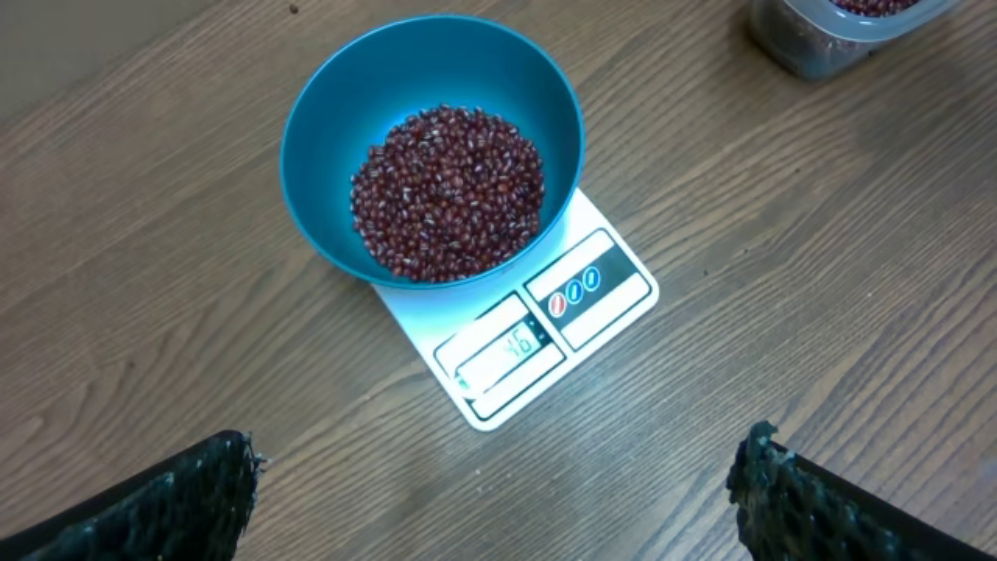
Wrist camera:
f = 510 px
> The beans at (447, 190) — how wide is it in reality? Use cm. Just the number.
12.6
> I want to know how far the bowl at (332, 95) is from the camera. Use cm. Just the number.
30.6
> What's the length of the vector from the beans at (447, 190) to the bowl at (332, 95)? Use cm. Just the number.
9.0
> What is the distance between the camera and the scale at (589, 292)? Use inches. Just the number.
13.2
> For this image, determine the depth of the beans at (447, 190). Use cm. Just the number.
31.6
